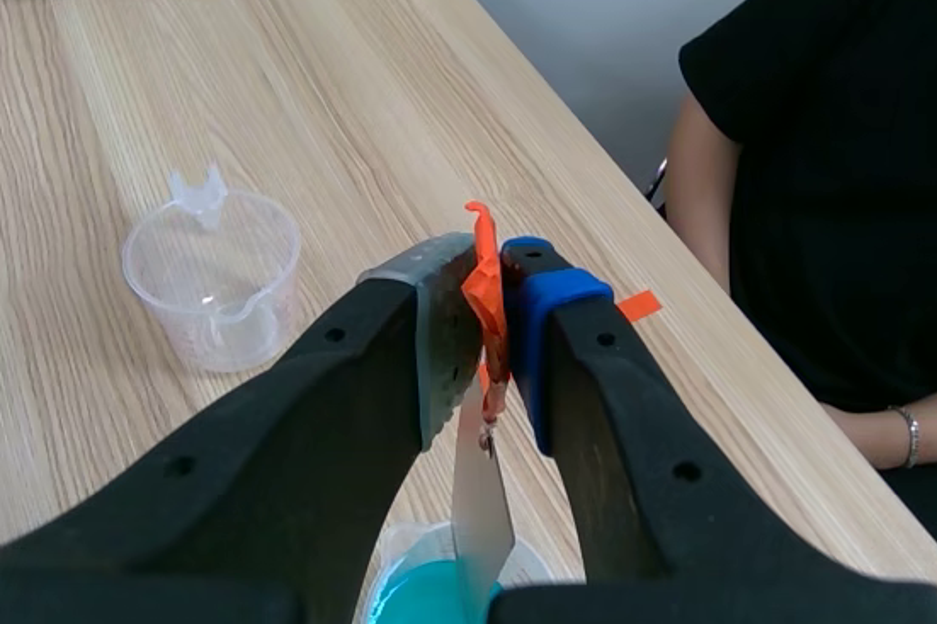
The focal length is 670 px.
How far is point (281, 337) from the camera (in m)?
0.42
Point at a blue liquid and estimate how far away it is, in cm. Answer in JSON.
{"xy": [417, 619], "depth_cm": 34.3}
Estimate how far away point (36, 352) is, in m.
0.40
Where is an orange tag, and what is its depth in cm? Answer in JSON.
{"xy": [643, 301], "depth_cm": 54.4}
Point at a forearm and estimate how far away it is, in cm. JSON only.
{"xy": [701, 177], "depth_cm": 75.6}
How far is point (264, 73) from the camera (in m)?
0.60
